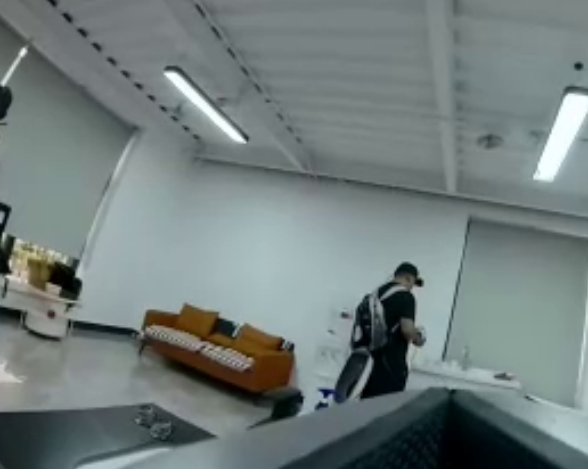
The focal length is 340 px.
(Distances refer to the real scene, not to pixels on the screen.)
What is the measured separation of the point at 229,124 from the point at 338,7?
69.63 inches

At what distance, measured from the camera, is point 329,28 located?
87.83 inches

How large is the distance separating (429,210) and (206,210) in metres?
2.988

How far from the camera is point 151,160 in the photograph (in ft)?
15.910

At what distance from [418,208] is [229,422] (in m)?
2.926

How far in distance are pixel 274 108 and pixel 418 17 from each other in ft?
6.532

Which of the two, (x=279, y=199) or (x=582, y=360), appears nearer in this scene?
(x=582, y=360)

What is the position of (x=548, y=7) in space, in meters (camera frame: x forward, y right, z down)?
(1.287, 1.233, -1.277)

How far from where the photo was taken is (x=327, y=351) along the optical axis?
3.758 m

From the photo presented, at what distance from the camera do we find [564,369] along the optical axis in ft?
8.804

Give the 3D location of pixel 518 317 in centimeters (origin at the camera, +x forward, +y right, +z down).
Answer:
(305.0, 230.1, 93.6)

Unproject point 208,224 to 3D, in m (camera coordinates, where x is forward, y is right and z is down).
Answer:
(4.917, -1.141, -0.134)

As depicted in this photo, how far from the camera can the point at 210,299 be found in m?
4.602

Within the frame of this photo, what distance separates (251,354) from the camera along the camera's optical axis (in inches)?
150.53

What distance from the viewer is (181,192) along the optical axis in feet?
17.294

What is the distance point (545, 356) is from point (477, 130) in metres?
2.506

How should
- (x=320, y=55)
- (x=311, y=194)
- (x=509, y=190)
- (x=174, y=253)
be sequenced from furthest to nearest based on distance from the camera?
(x=174, y=253)
(x=311, y=194)
(x=509, y=190)
(x=320, y=55)

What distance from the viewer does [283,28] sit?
240.6 cm

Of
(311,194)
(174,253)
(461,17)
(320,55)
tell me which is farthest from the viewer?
(174,253)

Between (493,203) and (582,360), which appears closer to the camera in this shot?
(582,360)

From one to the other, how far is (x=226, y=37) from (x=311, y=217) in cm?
227.0

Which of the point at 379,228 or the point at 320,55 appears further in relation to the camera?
the point at 379,228

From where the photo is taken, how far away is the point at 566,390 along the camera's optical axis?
261.4 cm
